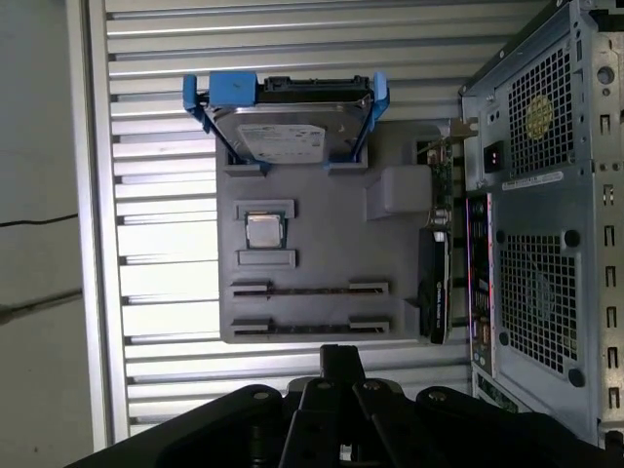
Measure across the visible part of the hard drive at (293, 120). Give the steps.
Real size ≈ 11.2 cm
Edges: (198, 120), (375, 121)
Size in pixels = √((375 − 198)² + (121 − 120)²) = 177 px
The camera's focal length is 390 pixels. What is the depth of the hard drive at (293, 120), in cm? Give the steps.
Depth = focal length × real size ÷ size in pixels = 390 × 11.2 ÷ 177 = 24.7 cm
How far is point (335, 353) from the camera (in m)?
0.145
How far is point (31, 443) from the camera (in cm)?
121.8
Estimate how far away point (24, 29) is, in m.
1.182
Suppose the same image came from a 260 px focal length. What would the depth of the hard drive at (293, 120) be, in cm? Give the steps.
Depth = focal length × real size ÷ size in pixels = 260 × 11.2 ÷ 177 = 16.5 cm
